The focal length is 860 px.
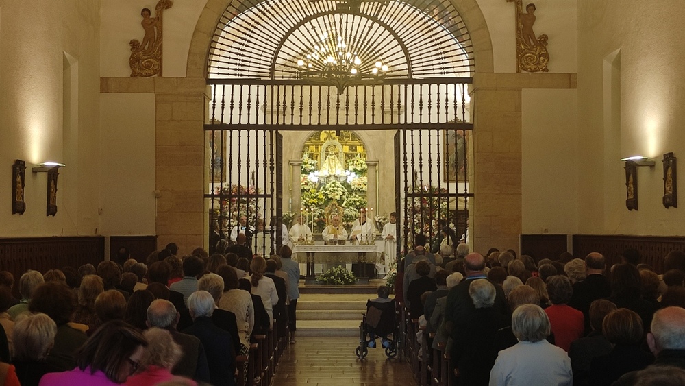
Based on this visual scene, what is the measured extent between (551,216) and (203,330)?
9862mm

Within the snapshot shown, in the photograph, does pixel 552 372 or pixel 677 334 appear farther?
pixel 552 372

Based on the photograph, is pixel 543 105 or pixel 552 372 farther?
pixel 543 105

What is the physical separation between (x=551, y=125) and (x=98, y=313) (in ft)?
34.9

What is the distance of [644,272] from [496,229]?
7.81 metres

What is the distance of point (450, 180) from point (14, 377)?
1943 centimetres

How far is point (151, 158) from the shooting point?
46.9 ft

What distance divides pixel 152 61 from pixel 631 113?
763 cm

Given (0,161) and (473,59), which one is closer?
(0,161)

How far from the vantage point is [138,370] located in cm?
341

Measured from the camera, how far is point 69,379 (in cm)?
342

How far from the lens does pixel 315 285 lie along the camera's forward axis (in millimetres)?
15891

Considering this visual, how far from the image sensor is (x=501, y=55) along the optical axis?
47.2ft

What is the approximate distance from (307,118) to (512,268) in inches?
598

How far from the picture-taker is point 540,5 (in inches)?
567

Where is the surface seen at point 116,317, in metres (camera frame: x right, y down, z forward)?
(-1.35, 0.74, 5.14)

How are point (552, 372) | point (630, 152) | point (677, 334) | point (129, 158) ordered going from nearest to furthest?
point (677, 334), point (552, 372), point (630, 152), point (129, 158)

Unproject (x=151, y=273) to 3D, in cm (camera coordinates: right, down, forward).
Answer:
(-150, 63, 679)

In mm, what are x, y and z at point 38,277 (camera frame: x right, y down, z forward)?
(-2238, 619, 6348)

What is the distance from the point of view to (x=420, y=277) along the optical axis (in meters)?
9.45

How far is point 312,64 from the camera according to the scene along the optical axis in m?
15.0

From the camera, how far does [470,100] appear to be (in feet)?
48.5

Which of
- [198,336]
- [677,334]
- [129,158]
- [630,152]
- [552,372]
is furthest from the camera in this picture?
[129,158]
